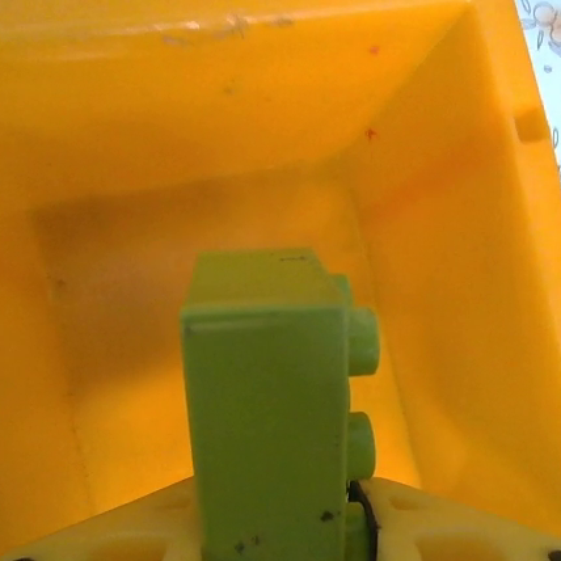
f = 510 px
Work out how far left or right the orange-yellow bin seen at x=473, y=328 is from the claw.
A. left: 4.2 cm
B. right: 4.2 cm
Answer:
B.
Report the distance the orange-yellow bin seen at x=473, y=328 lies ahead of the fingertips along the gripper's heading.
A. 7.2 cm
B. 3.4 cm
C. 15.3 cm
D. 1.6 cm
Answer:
B.
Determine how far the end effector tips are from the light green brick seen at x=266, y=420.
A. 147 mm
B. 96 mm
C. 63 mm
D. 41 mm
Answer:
D.
